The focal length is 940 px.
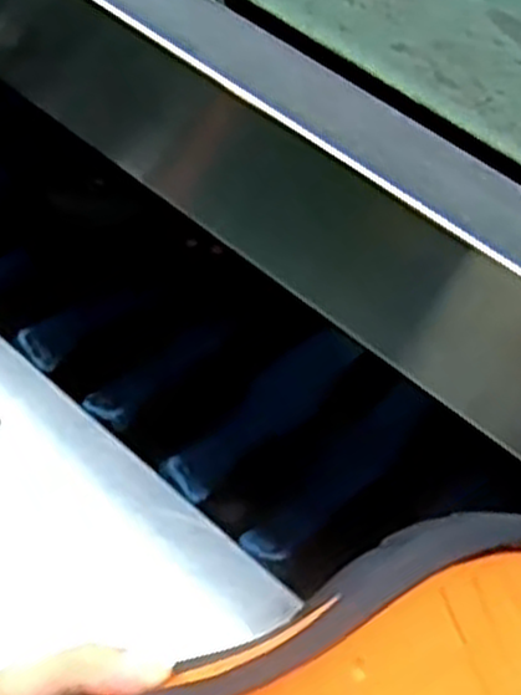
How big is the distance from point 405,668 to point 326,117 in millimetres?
215

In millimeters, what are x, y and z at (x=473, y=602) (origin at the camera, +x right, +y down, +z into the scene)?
(81, 98, 367)

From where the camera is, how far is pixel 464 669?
36.7 centimetres

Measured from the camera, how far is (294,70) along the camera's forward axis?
0.402 meters

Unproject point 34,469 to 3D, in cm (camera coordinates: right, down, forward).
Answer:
(-18.1, 9.7, 74.0)

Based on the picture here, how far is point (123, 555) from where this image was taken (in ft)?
2.300

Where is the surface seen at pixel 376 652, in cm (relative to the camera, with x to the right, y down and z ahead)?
(4.1, 10.9, 34.0)

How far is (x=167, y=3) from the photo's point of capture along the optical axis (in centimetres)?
42.5

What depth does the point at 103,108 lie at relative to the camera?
743 millimetres

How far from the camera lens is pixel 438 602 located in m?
0.355

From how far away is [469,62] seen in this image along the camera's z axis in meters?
0.426

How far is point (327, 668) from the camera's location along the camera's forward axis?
12.84 inches

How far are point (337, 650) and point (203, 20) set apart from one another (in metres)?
0.274

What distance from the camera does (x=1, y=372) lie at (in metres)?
0.777
